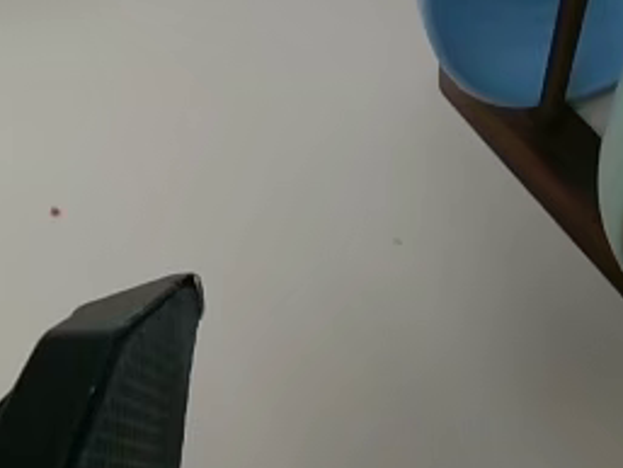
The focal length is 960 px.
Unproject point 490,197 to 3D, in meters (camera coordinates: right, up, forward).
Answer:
(0.059, 0.012, 0.314)

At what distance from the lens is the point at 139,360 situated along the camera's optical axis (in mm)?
81

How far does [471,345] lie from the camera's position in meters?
0.29

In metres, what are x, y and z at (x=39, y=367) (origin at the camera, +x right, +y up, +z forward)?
(-0.021, -0.010, 0.076)

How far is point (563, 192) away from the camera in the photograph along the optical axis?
11.80 inches

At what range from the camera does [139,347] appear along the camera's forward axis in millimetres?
81

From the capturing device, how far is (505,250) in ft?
1.00

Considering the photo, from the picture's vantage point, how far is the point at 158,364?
0.284 ft

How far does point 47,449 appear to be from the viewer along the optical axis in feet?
0.22

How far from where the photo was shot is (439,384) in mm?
286

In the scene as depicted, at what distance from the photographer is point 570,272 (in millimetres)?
299

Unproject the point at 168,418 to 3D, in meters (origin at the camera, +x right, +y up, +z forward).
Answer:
(-0.013, -0.017, 0.090)
